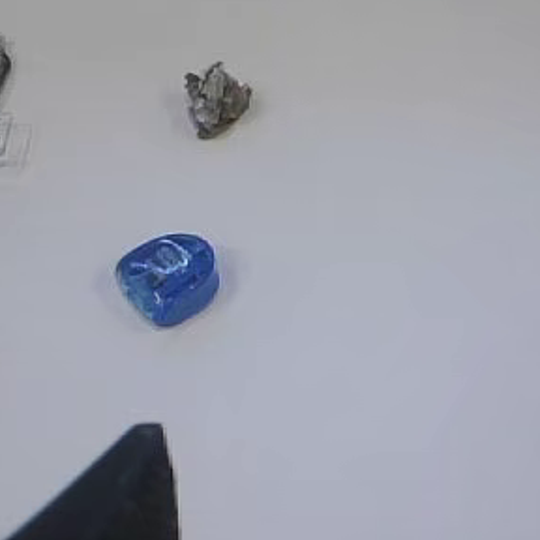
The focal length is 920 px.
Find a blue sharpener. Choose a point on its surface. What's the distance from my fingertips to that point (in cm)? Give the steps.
Where the fingertips would meet: pixel (371, 446), depth ~ 12.1 cm
Blue sharpener: pixel (165, 278), depth ~ 38.7 cm
Forward = object depth - fingertip depth = 38.7 - 12.1 = 26.6 cm
Right of the fingertips ~ -8.9 cm
Down from the fingertips ~ -1.5 cm
Distance = sqrt(forward**2 + right**2 + down**2) = sqrt(26.6**2 + (-8.9)**2 + (-1.5)**2) = 28.1 cm
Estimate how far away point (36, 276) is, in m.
0.409
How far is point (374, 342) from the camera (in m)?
0.392
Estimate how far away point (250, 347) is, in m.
0.388
